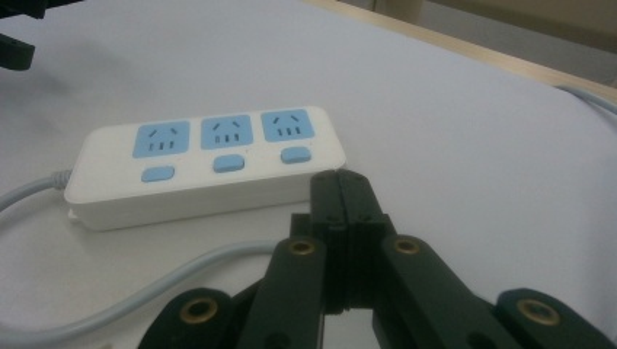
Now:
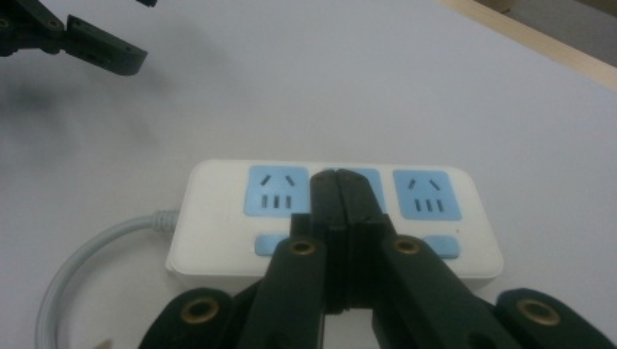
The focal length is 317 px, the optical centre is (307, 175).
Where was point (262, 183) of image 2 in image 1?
[149, 136]
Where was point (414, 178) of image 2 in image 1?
[278, 116]
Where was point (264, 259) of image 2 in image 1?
[149, 184]
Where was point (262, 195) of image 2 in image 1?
[149, 143]
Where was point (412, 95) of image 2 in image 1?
[291, 71]
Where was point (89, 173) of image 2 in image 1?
out of view
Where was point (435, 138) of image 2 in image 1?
[310, 98]
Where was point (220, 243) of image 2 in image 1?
[111, 179]
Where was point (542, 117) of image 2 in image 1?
[396, 74]
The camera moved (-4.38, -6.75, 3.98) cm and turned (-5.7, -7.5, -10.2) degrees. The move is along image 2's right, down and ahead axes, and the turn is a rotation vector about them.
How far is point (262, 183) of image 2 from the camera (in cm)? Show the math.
Same point in image 1: (149, 136)
Lens distortion: small
With the camera's turn undone = (149, 136) rotated by (5.7, 7.5, 10.2) degrees = (207, 83)
Shift in y = 83 - 183 = -100 px
Pixels from centre = 83 - 175 = -92 px
Depth = (focal length * move down - pixels from centre * move ahead) / shift = (317 * (-6.75) - (-92) * 3.98) / (-100) = (-2139.75 - (-366.16)) / (-100) = -1773.59 / (-100) = 17.7 cm
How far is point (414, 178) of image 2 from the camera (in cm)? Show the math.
Same point in image 1: (278, 116)
Lens distortion: small
With the camera's turn undone = (278, 116) rotated by (5.7, 7.5, 10.2) degrees = (333, 82)
Shift in y = 82 - 178 = -96 px
Pixels from centre = 82 - 175 = -93 px
Depth = (focal length * move down - pixels from centre * move ahead) / shift = (317 * (-6.75) - (-93) * 3.98) / (-96) = (-2139.75 - (-370.14)) / (-96) = -1769.61 / (-96) = 18.4 cm
